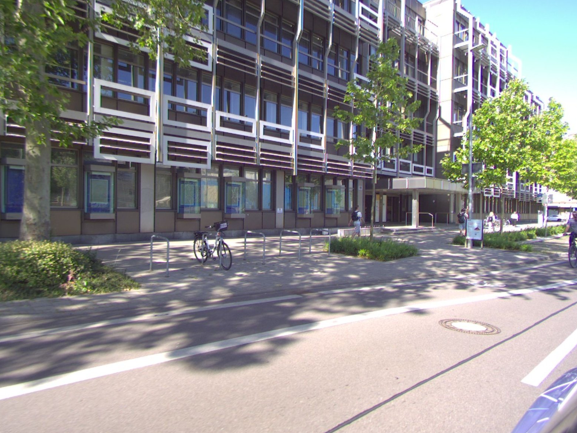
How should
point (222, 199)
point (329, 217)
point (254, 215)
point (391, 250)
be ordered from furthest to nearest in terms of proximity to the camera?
point (329, 217), point (254, 215), point (222, 199), point (391, 250)

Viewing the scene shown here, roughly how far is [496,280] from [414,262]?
271 cm

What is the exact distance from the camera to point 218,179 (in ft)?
56.9

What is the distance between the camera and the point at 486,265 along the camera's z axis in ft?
38.9

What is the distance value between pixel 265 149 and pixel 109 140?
789 cm

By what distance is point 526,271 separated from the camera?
1097 centimetres

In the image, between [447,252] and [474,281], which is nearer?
[474,281]

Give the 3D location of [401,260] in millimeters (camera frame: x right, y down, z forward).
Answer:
(3622, 1358, 12303)

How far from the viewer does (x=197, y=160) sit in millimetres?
16256

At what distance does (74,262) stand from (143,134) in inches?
303

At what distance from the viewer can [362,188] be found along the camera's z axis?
2515 centimetres

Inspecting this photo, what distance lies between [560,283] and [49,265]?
10966mm

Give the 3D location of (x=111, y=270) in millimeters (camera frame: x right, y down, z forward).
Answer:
(-3816, 1123, 7656)

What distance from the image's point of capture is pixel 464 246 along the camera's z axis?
1694 centimetres

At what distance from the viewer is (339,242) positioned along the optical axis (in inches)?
551

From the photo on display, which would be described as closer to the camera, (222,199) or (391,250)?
(391,250)

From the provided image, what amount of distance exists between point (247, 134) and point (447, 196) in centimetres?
2447

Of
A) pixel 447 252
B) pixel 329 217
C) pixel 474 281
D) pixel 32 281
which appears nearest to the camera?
pixel 32 281

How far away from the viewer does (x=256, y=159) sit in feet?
56.3

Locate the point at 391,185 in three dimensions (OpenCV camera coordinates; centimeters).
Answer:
(708, -212, 2634)

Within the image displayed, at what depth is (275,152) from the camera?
18.0m

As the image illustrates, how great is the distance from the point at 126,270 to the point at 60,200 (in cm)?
614

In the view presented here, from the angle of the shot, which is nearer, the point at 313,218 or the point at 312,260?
the point at 312,260
